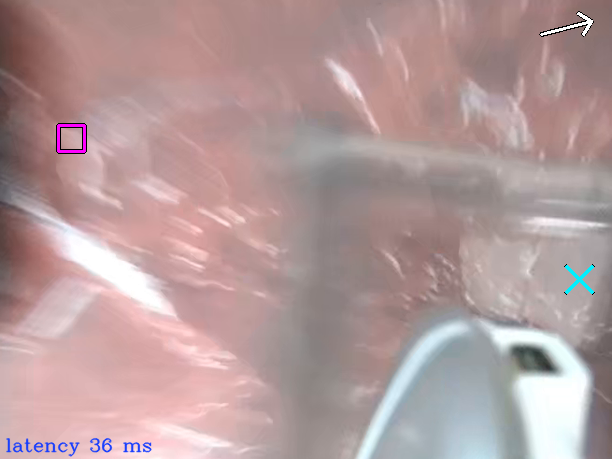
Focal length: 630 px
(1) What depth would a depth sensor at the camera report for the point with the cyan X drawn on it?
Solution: 16.3 centimetres
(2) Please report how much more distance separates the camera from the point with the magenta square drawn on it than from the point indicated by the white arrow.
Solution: 3.2 centimetres
